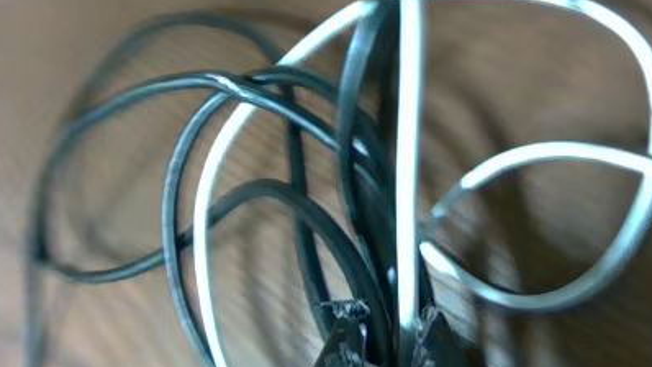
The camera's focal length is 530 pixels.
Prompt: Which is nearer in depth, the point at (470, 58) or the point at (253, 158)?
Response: The point at (470, 58)

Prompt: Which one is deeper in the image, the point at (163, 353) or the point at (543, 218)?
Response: The point at (163, 353)

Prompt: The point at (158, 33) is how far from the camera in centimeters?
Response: About 23.4 centimeters

